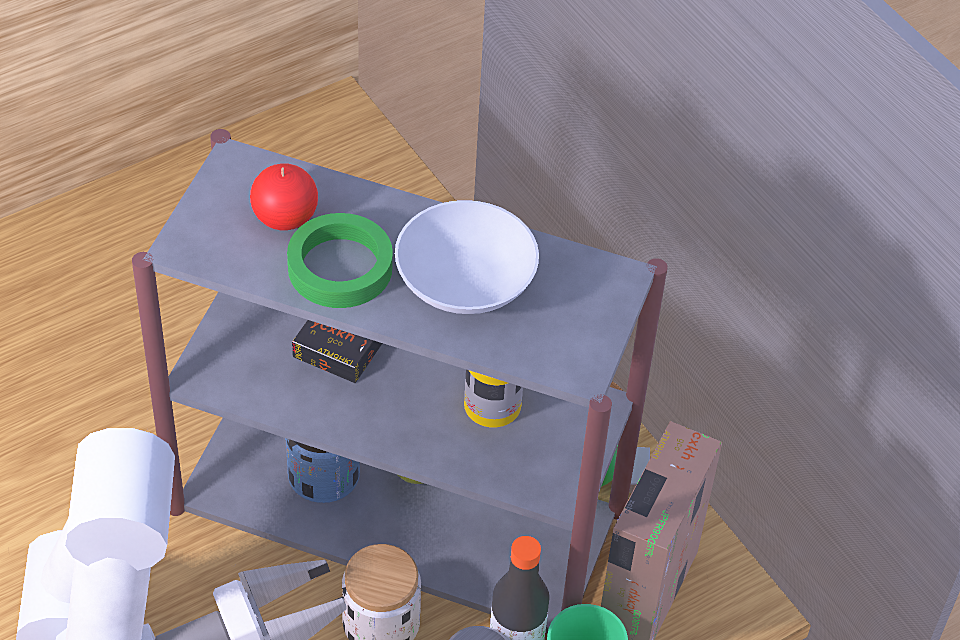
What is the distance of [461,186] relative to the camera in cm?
367.4

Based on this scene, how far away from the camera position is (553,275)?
2.031 m

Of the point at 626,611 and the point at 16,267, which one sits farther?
the point at 16,267

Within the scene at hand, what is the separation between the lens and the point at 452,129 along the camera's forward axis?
12.347 ft

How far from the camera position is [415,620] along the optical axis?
2235mm

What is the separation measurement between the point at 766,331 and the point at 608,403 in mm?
710

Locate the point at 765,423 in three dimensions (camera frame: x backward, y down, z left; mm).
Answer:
(-2699, 137, -378)

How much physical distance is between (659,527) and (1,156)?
99.9 centimetres

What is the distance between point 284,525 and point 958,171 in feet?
2.793

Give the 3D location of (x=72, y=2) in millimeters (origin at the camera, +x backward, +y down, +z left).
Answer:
(-2448, -382, 490)

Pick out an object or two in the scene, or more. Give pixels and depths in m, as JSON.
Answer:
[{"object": "bowl", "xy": [466, 256], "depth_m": 2.037}]

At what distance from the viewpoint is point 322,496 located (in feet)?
7.696

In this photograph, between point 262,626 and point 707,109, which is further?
point 707,109

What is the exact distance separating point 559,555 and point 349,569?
26.6 cm

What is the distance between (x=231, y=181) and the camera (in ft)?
6.870

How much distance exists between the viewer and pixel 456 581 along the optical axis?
7.556 ft

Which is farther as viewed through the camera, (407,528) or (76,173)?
(76,173)

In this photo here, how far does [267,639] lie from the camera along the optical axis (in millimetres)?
2100
